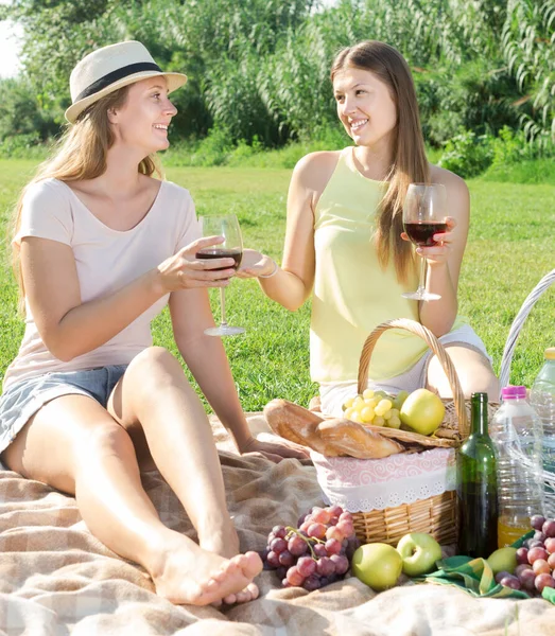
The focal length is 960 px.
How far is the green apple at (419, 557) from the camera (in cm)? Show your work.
Edges: (397, 551), (442, 551)
Physical span ≈ 11.1 cm
Span in the image = 442 − 397 = 45 px
Distance from the camera = focal length × physical span / span in the image = 960 × 11.1 / 45 = 236.8 cm
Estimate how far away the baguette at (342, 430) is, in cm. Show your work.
Edges: (264, 408), (400, 452)
Physical span ≈ 35.7 cm
Span in the image = √((400 − 264)² + (452 − 408)²) = 143 px
Distance from the camera = focal length × physical span / span in the image = 960 × 35.7 / 143 = 239.7 cm
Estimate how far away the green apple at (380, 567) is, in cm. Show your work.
Edges: (351, 567), (402, 567)
Physical span ≈ 12.3 cm
Span in the image = 402 − 351 = 51 px
Distance from the camera = focal length × physical span / span in the image = 960 × 12.3 / 51 = 231.5 cm
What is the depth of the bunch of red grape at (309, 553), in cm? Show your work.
Edges: (266, 545), (357, 545)
Physical span ≈ 22.4 cm
Span in the image = 357 − 266 = 91 px
Distance from the camera = focal length × physical span / span in the image = 960 × 22.4 / 91 = 236.3 cm
